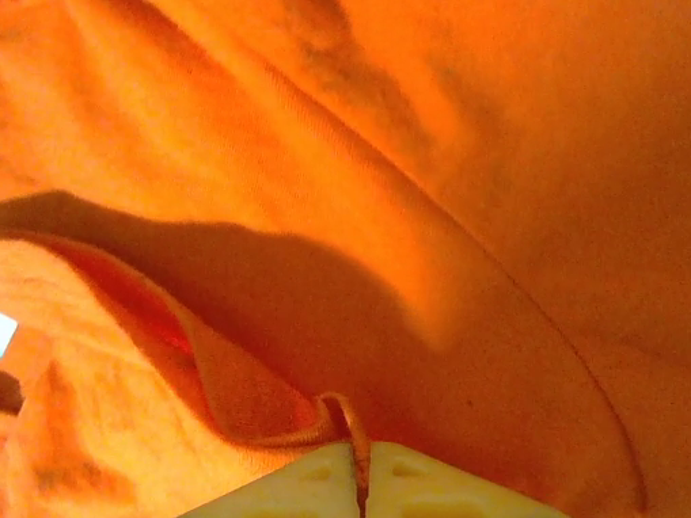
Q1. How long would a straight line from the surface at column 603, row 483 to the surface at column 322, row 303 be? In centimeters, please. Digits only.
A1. 6.6

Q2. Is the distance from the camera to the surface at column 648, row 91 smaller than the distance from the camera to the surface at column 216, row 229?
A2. Yes.

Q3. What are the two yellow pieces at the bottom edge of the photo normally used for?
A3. They are gripper fingers, used for grasping and holding things.

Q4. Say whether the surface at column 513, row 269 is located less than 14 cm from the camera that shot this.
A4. Yes.

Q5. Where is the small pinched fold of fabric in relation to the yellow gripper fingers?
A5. The pinched fold is between the tips of the two yellow fingers.

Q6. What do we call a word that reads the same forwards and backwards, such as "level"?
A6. A word that reads the same in both directions is called a palindrome.

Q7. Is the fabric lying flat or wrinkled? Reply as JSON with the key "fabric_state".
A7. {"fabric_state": "wrinkled"}

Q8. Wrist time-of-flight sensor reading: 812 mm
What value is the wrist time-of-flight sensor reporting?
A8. 812 mm

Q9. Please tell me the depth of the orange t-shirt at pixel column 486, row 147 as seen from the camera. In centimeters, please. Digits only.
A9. 9.7

